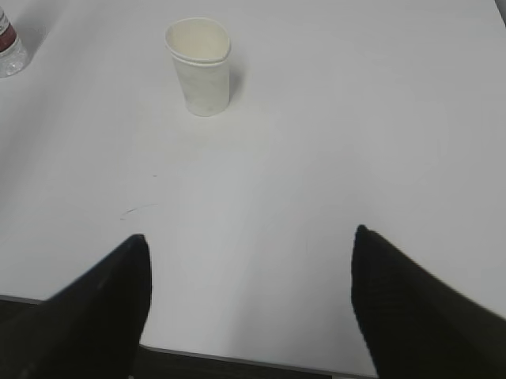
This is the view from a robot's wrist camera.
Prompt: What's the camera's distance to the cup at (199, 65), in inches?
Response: The camera is 15in from the cup at (199, 65).

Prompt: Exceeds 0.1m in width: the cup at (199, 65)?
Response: no

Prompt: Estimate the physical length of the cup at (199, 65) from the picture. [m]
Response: Roughly 0.11m at its longest.

